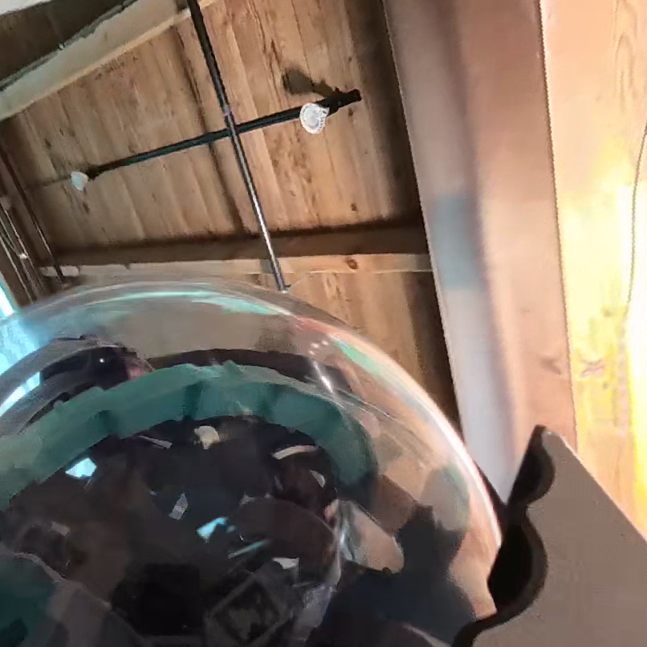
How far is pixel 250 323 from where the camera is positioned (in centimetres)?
14.8

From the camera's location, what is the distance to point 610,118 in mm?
1931

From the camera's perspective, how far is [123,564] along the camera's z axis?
0.380ft

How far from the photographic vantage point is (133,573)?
0.116m

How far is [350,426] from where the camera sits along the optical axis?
14.0cm
